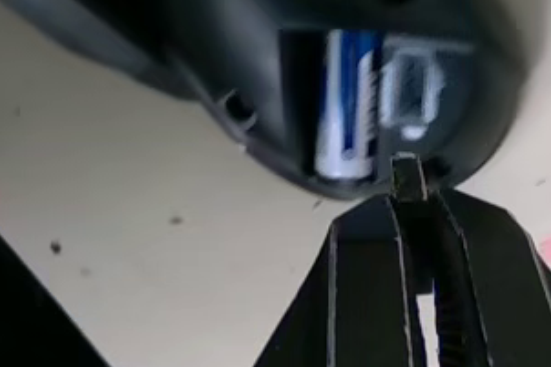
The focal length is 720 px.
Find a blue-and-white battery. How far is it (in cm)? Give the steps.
Location: (347, 130)
Opposite edges: (322, 104), (376, 107)
Apparent size = sqrt((376 - 322)**2 + (107 - 104)**2) = 54 px
Real size ~ 1.1 cm
Depth = focal length * real size / apparent size = 720 * 1.1 / 54 = 14.7 cm
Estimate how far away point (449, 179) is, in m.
0.154
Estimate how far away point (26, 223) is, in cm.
19.5
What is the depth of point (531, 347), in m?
0.065
